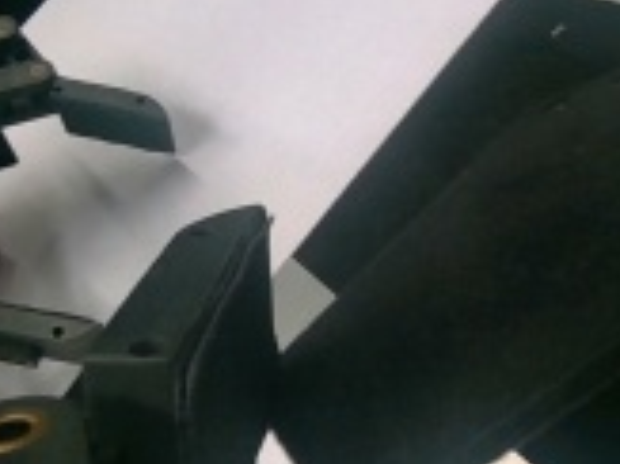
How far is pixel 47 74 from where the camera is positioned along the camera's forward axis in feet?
0.940

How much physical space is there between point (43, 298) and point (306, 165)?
116 millimetres

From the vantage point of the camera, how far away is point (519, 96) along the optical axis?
0.208 m

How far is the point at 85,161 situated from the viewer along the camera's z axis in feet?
1.133

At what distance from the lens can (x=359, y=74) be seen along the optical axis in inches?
10.33

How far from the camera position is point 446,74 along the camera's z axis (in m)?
0.231

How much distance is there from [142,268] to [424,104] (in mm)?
111

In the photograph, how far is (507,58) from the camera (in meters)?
0.217

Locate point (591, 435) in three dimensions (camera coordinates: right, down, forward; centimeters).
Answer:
(5.2, 3.8, 14.9)

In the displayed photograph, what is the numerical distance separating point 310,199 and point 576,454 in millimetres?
118

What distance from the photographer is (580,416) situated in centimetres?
15.2

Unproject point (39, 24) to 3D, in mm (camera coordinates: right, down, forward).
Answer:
(-144, -113, 468)

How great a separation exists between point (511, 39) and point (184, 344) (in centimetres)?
17.3

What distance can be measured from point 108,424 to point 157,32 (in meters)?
0.319

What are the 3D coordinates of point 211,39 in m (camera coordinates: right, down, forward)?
(-0.038, -0.077, 0.337)

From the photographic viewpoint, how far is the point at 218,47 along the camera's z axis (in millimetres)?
330

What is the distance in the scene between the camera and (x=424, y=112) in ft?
0.747
